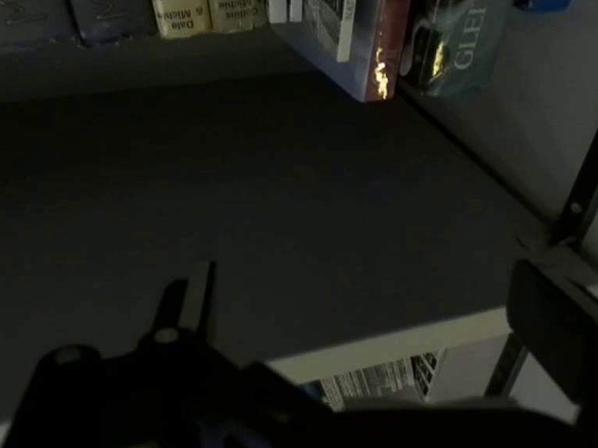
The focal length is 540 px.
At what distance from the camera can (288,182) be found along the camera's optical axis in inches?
13.93

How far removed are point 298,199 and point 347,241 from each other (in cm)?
4.7

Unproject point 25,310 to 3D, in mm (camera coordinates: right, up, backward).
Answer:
(-135, -43, -258)

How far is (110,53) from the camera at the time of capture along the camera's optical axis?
1.396ft

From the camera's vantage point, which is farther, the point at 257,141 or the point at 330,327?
the point at 257,141

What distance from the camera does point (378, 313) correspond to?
0.271 meters

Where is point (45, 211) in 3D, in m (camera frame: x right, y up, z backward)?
(-0.155, 0.008, -0.319)

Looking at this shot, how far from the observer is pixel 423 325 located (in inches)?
10.52

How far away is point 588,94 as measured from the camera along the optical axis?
10.99 inches

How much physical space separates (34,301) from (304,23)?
0.203m

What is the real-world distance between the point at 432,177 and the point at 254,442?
1.004ft

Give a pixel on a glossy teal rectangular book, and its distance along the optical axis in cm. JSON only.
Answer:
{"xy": [464, 16], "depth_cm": 24.2}

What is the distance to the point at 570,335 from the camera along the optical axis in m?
0.129

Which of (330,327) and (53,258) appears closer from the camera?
(330,327)

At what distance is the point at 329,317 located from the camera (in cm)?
26.6

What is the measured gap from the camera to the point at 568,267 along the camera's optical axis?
11.71 inches

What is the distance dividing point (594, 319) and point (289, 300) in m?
0.167

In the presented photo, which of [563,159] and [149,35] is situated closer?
[149,35]
